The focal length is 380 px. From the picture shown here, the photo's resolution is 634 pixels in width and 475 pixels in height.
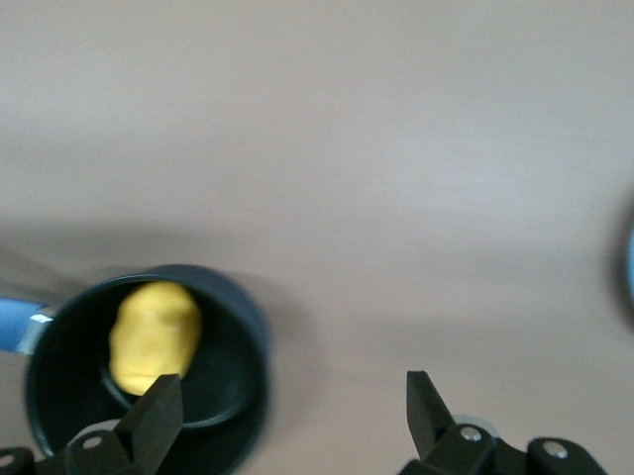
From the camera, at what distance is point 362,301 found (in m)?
0.351

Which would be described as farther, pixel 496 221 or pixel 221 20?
pixel 496 221

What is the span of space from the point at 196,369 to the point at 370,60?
1.013ft

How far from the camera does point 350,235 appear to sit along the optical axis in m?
0.345

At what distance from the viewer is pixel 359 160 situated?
1.115 feet

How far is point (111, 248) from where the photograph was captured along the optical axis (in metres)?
0.335

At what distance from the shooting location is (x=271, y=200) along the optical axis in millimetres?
339

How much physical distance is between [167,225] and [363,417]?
9.94 inches

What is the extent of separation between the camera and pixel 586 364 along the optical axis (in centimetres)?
36.9

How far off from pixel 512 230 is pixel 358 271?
0.488 ft

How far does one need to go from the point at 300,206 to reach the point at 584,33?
0.298 metres

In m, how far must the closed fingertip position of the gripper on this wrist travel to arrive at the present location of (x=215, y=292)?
0.122

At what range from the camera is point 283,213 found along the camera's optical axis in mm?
340

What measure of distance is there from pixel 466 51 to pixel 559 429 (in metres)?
0.371

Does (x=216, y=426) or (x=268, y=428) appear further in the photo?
(x=268, y=428)

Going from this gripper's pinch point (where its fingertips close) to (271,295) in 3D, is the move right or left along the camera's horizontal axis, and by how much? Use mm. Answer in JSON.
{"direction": "left", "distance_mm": 32}

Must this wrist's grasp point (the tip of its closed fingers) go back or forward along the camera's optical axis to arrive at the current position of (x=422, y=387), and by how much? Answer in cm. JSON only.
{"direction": "back", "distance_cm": 3.3}

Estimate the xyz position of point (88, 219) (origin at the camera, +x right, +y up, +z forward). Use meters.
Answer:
(-0.202, 0.017, 0.332)

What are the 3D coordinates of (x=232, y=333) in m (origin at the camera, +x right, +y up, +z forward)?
(-0.075, -0.082, 0.331)

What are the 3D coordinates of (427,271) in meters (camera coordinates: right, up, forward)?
(0.099, -0.030, 0.352)

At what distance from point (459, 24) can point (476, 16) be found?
1.7 centimetres

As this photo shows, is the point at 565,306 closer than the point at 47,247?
No

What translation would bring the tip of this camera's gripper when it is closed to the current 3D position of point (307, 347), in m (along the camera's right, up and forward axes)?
(0.000, -0.040, 0.188)

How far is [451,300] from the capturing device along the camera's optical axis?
1.167 ft

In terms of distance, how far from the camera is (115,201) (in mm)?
332
